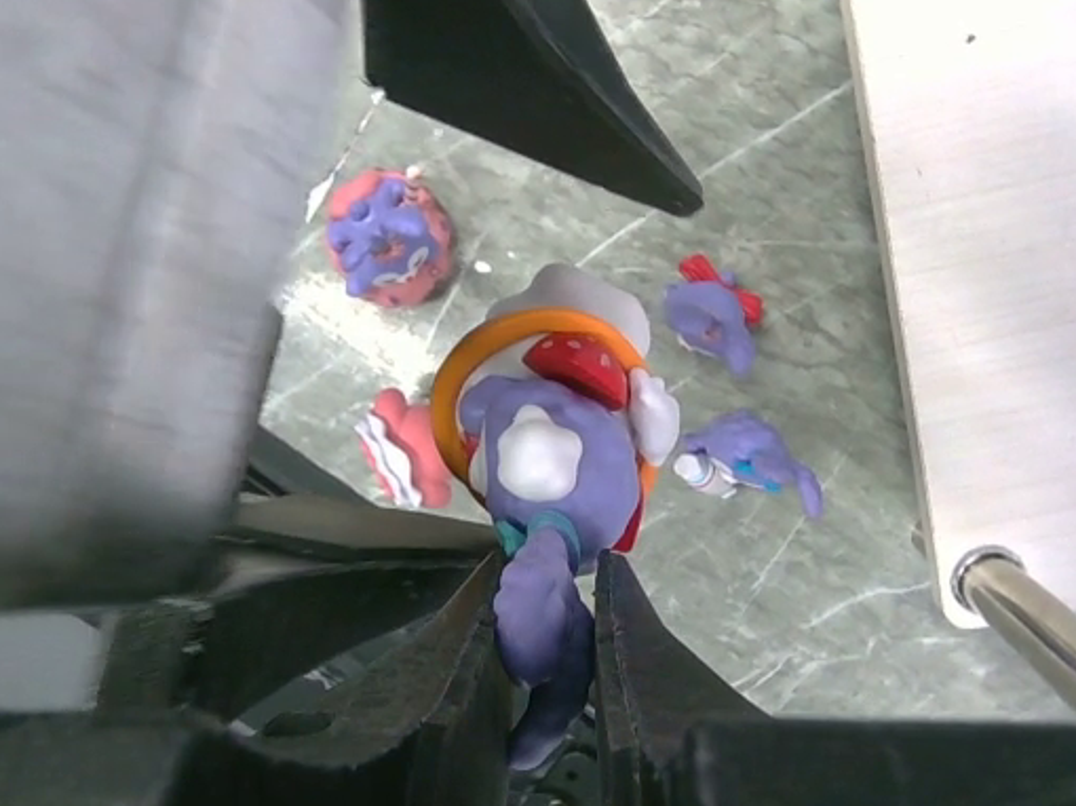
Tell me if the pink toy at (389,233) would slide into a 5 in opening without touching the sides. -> Yes.
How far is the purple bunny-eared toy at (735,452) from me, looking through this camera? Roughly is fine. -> Approximately 14 in.
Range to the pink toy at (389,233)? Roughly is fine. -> Approximately 13 in.
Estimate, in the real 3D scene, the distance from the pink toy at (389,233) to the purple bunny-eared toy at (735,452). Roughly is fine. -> Approximately 7 in.
